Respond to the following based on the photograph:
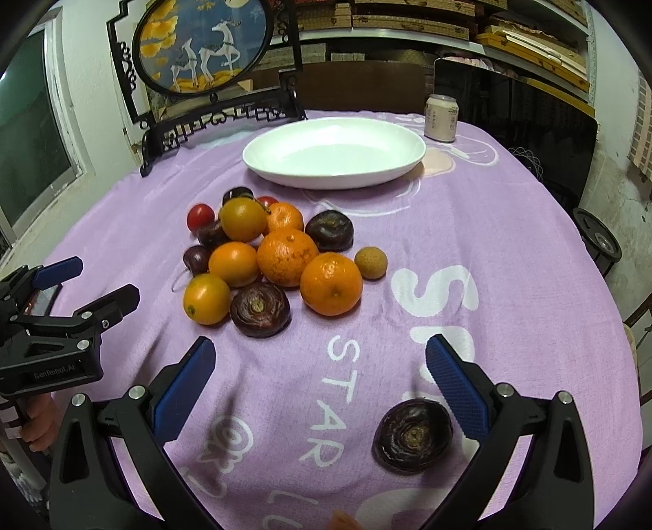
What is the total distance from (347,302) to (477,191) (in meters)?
0.245

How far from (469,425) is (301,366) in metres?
0.105

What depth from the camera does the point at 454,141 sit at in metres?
0.401

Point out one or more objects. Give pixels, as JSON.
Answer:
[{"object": "oval deer painting", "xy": [203, 44]}, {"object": "window", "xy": [32, 135]}]

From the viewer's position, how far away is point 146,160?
42.7 centimetres

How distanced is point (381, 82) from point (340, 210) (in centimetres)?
102.2

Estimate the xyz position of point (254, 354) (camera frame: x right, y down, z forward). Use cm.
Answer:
(-4.4, 5.8, 15.3)

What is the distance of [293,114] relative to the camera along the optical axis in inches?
19.64

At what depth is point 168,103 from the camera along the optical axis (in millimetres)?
1052

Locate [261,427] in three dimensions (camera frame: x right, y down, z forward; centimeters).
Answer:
(-3.5, 9.2, 11.9)

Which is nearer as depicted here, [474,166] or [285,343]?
[285,343]

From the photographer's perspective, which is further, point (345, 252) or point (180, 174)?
point (180, 174)

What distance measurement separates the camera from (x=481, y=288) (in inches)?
6.68

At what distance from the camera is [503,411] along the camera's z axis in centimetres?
5.2

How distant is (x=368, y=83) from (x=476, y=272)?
43.46 inches

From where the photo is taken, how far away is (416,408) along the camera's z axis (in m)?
0.105

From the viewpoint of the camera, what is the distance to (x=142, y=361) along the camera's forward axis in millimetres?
146

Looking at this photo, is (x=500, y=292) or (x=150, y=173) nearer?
(x=500, y=292)
